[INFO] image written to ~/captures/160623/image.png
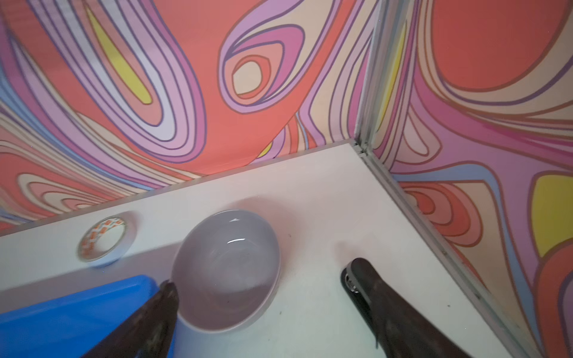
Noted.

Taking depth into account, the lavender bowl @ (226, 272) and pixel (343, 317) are 184 mm apart.
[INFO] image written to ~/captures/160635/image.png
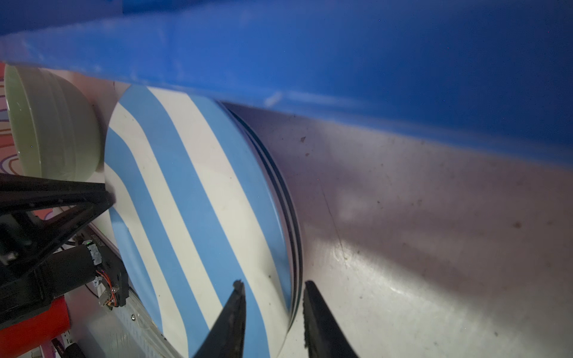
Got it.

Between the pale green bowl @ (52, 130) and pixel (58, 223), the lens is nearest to pixel (58, 223).
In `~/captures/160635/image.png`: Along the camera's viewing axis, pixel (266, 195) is 96 mm out.
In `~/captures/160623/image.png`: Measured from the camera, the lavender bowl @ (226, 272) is 328 mm away.
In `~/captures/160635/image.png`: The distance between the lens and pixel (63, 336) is 584 mm.
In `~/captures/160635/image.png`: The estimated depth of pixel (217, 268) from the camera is 128 mm.
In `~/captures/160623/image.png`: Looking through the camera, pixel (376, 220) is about 351 mm away.
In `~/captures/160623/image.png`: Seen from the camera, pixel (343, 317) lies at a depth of 268 mm.
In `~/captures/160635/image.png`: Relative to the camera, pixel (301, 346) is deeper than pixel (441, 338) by 49 mm.
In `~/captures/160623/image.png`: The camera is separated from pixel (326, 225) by 359 mm.
